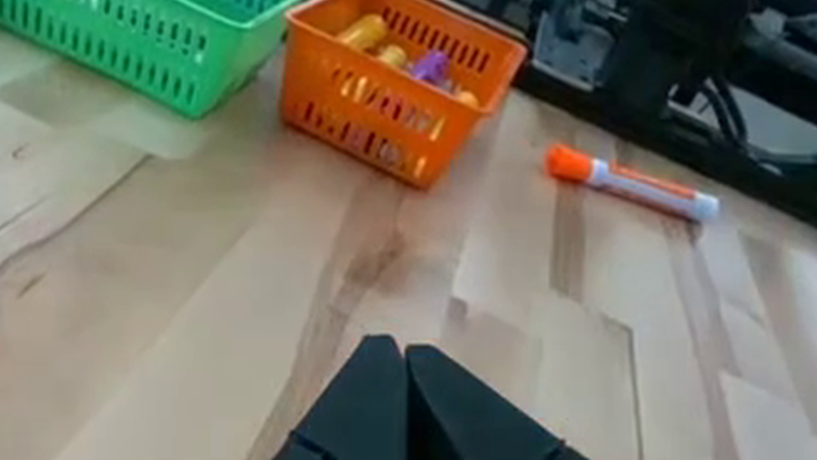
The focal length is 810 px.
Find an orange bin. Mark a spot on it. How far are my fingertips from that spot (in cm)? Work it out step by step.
Where the fingertips would meet: pixel (412, 376), depth ≈ 11.0 cm
Orange bin: pixel (356, 103), depth ≈ 39.9 cm
Forward = object depth − fingertip depth = 39.9 − 11.0 = 28.9 cm
Right of the fingertips ≈ -0.1 cm
Down from the fingertips ≈ -8.5 cm
Distance = √(forward² + right² + down²) = √(28.9² + (-0.1)² + (-8.5)²) = 30.1 cm
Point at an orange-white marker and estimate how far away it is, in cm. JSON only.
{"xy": [569, 165], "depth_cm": 49.5}
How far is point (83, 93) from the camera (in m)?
0.375
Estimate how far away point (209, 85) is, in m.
0.380
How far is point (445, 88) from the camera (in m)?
0.504
